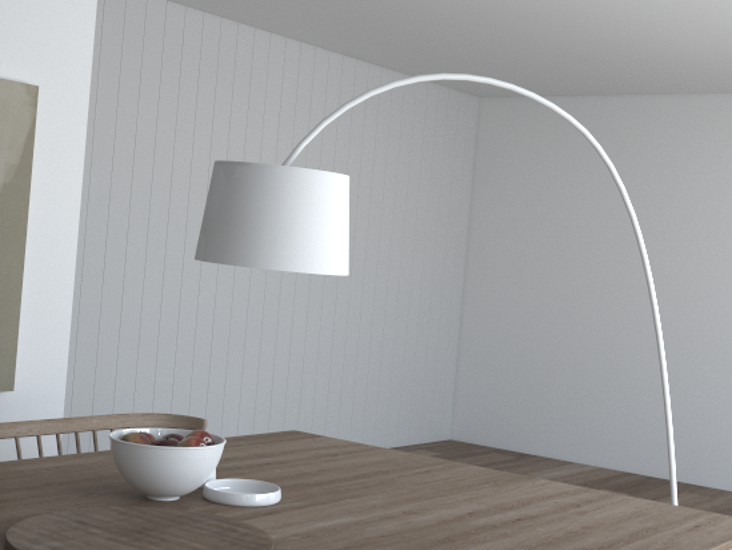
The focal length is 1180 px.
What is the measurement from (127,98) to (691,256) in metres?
4.27

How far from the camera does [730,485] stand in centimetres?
835

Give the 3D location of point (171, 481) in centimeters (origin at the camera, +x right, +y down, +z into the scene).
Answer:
(-51, 54, 309)

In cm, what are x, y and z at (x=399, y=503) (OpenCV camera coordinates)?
(10, 65, 337)

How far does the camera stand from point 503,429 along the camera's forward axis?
9479 millimetres

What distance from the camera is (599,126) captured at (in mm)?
9072

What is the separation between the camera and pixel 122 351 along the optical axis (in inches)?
269

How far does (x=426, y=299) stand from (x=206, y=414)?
8.17ft

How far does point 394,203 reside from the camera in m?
8.88

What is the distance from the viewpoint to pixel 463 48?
7.63 m

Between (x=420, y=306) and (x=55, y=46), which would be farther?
(x=420, y=306)

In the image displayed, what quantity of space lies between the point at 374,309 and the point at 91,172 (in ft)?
9.32

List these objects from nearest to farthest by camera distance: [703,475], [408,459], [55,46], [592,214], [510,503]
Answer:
[510,503] → [408,459] → [55,46] → [703,475] → [592,214]

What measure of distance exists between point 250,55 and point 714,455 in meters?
4.32

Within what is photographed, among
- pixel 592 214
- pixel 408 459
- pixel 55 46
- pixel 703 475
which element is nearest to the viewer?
pixel 408 459

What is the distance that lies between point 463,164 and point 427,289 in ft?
3.58

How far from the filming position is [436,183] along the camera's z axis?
9.32m

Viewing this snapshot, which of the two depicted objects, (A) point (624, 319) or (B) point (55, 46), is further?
(A) point (624, 319)

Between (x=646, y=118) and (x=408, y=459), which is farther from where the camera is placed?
(x=646, y=118)

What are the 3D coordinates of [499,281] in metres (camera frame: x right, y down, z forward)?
(1.08, 0.05, 9.56)

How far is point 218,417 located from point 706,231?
3.77 metres

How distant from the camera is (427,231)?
9.26 metres

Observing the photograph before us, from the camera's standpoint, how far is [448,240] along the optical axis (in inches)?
375
